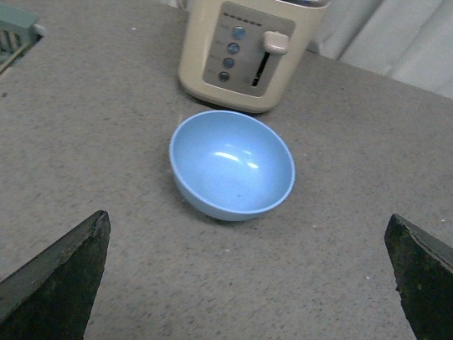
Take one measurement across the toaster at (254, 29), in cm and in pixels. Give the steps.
Real size ≈ 14.2 cm
Edge pixels: (189, 18), (310, 39)
Apparent size = √((310 - 189)² + (39 - 18)²) = 123 px
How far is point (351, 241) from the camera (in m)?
0.391
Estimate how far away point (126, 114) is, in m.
0.429
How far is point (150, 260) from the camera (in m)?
0.320
